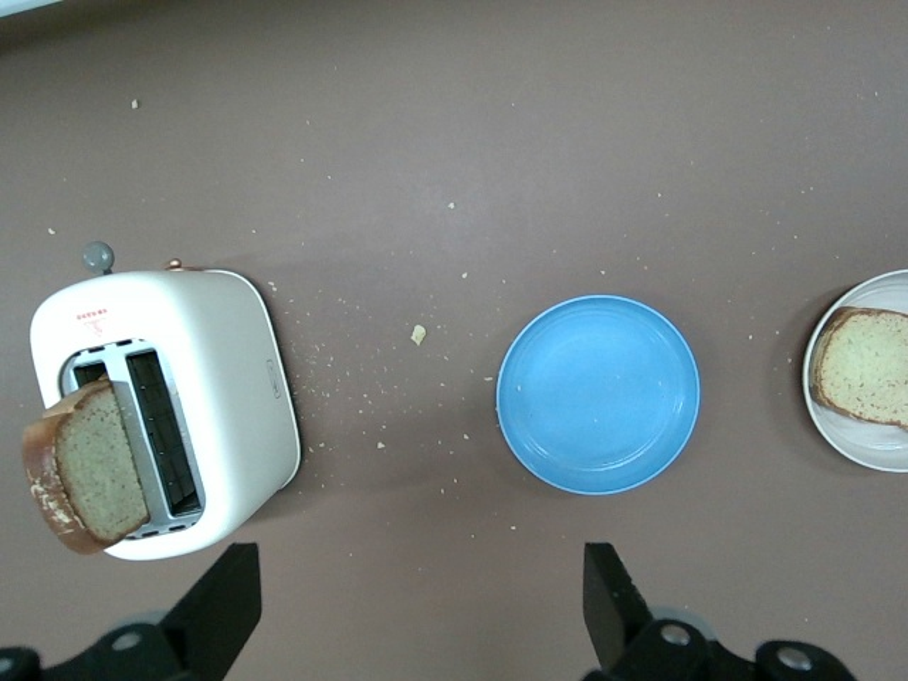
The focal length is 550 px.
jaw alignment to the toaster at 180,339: 19.5 cm to the left and 4.6 cm up.
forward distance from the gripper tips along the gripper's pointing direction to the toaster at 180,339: 24.4 cm.
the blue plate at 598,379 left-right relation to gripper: Right.
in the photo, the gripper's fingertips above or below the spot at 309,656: Above.
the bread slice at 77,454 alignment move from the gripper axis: 24.0 cm to the left and 2.6 cm down.
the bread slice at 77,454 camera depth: 35.8 cm.
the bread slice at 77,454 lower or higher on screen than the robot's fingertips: Higher.
